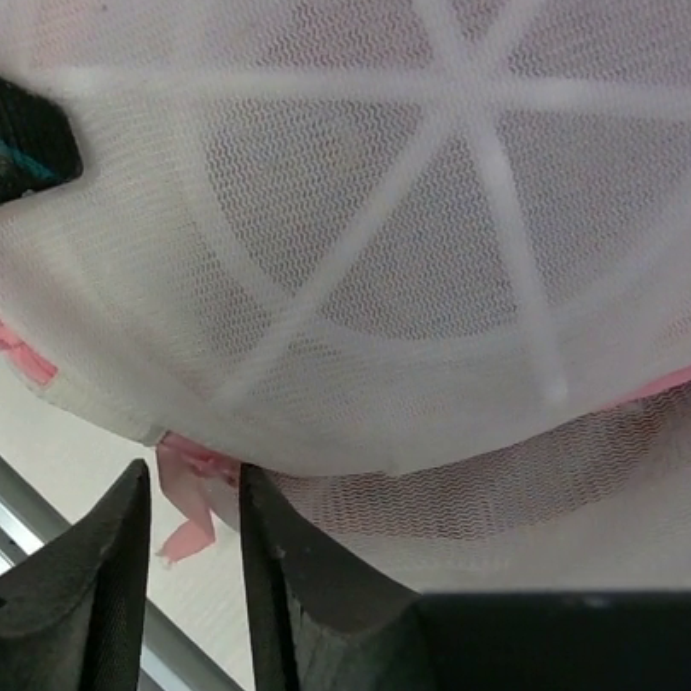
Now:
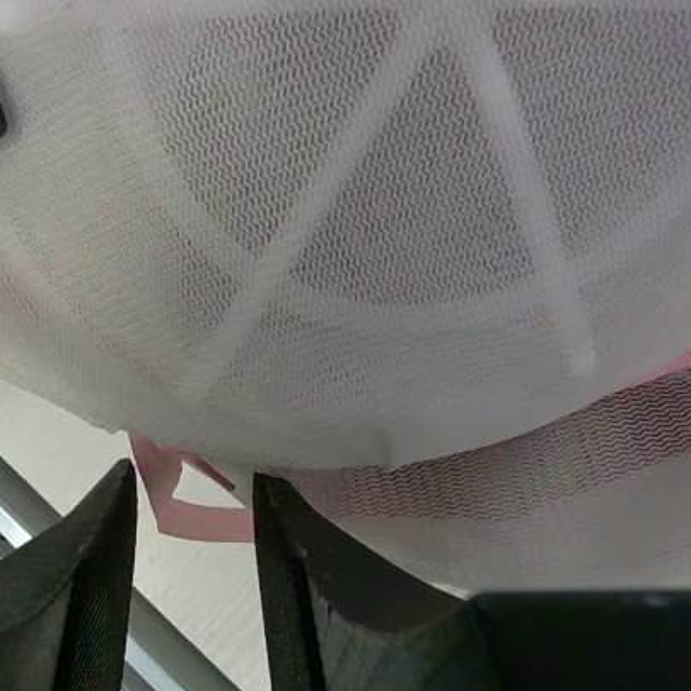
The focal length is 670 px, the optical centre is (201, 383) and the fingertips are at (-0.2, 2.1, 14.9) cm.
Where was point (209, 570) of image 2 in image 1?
[205, 569]
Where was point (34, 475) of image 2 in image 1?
[42, 482]
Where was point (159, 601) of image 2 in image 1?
[160, 598]
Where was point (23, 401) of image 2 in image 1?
[41, 414]
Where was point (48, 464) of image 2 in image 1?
[56, 473]
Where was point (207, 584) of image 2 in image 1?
[203, 581]
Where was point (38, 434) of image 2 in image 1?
[49, 443]
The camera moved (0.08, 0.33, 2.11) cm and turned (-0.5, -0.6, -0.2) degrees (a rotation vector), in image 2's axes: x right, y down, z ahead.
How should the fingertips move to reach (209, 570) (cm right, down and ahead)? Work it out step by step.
Same point in image 1: (205, 569)
Lens distortion: small
With the camera's turn undone = (205, 569) rotated by (0.5, 0.6, 0.2) degrees = (211, 563)
Shift in y = 563 − 570 = -7 px, too small to triangulate
Depth by eye ≈ 21.1 cm
Right of the camera = (x − centre x) × depth / focal length = (209 − 201) × 21.1 / 670 = 0.3 cm
Down from the camera = (y − centre y) × depth / focal length = (570 − 383) × 21.1 / 670 = 5.9 cm
From the fingertips = (right, down, depth) − fingertips = (0.3, 5.9, 21.1) − (-0.2, 2.1, 14.9) = (0.5, 3.8, 6.2) cm
Is that point where the fingertips would close? no
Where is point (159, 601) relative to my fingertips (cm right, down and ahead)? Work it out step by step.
Same point in image 1: (160, 598)
Lens distortion: small
With the camera's turn undone = (160, 598) rotated by (0.5, 0.6, 0.2) degrees = (166, 591)
Shift in y = 591 − 601 = -10 px
Pixels from centre = 591 − 383 = 208 px
Depth = (focal length × move down − pixels from centre × move ahead) / shift = (670 × 0.33 − 208 × 2.11) / (-10) = (221.1 − 438.88) / (-10) = -217.78 / (-10) = 21.8 cm
Right of the camera = (x − centre x) × depth / focal length = (159 − 201) × 21.8 / 670 = -1.4 cm
Down from the camera = (y − centre y) × depth / focal length = (601 − 383) × 21.8 / 670 = 7.1 cm
From the fingertips = (right, down, depth) − fingertips = (-1.4, 7.1, 21.8) − (-0.2, 2.1, 14.9) = (-1.2, 5.0, 6.9) cm
Is that point where the fingertips would close? no
